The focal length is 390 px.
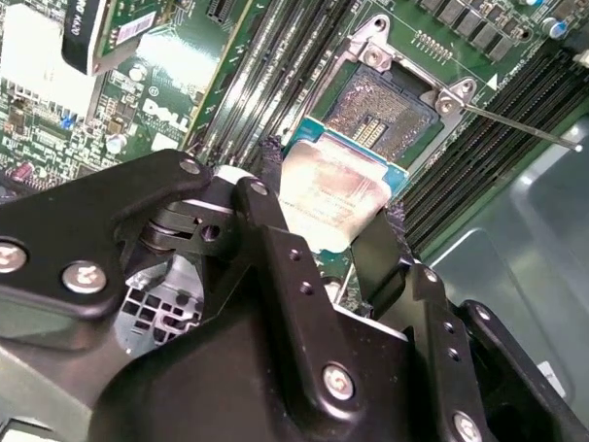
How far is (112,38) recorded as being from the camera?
12.7cm

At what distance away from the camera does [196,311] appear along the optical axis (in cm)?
32.3

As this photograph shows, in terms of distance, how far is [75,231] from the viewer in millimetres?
68

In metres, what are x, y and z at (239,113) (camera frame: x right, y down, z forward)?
(-0.029, -0.058, 0.207)

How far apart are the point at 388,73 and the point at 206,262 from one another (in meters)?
0.139

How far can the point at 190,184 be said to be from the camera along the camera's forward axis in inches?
3.89

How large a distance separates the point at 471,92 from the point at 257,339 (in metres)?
0.182

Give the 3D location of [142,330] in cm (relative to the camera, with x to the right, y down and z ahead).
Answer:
(-11.4, 8.3, 28.9)

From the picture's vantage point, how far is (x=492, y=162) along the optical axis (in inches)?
8.51

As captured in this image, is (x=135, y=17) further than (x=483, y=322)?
Yes

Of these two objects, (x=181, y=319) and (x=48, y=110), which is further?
(x=181, y=319)

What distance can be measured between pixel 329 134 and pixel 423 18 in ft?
0.295

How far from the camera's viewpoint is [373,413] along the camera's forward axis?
0.223ft

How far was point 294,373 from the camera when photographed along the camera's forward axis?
61 mm

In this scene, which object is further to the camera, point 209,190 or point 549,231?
point 549,231

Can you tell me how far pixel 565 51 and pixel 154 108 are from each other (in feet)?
0.667

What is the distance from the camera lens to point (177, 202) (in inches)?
3.83

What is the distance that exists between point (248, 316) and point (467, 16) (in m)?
0.170

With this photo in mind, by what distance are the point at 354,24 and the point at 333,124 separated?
0.049 m

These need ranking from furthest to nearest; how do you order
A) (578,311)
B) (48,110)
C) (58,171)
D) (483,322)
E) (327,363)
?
(58,171), (48,110), (578,311), (483,322), (327,363)

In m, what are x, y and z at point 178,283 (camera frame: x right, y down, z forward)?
(-0.095, 0.051, 0.314)

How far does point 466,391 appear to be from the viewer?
75mm

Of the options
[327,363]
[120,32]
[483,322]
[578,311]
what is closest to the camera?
[327,363]
